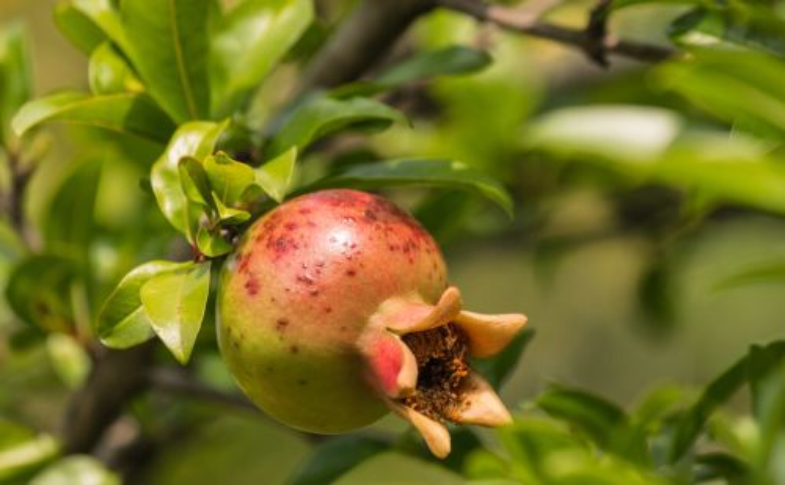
(1) teleop here, will the dried calyx near (438,364) fit between the pads at 0.02 m open? Write 1 for yes and 0 for no.
Solution: 0
(2) I wonder which is bigger, the brown dried flower remains near (438,372) or the green leaf near (419,178).
Solution: Larger one: the green leaf.
(3) 0.04 m wide hole, the unripe pomegranate near (354,322) pass or not
Write 1 for yes and 0 for no.
Solution: 0
(4) What depth does the camera see the unripe pomegranate near (354,322) at?
Solution: The unripe pomegranate near (354,322) sits about 0.492 m away.
(5) How far off is the dried calyx near (438,364) from whoever took this picture?
Solution: Its depth is about 0.507 m.
